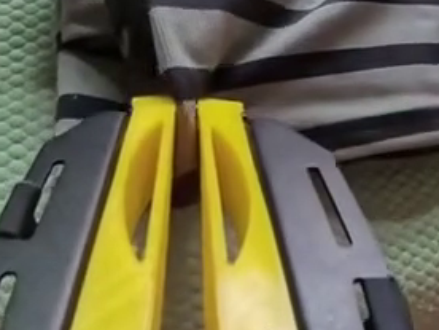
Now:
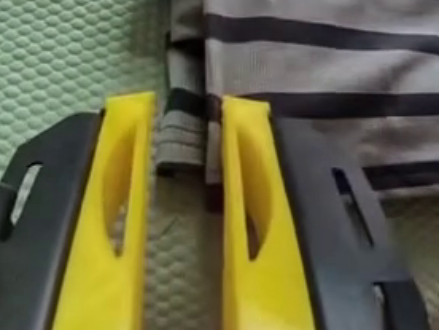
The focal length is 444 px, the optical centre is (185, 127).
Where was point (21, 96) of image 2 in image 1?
out of view
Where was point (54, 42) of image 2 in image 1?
out of view
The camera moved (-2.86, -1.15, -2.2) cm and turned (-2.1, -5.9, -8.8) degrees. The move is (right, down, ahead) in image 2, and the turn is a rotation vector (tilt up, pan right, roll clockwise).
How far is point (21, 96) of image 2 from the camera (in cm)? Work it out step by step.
Match in image 1: out of view, so can't triangulate
Depth ≈ 24.6 cm
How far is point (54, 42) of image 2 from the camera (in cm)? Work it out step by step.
Match in image 1: out of view, so can't triangulate
Depth ≈ 26.4 cm
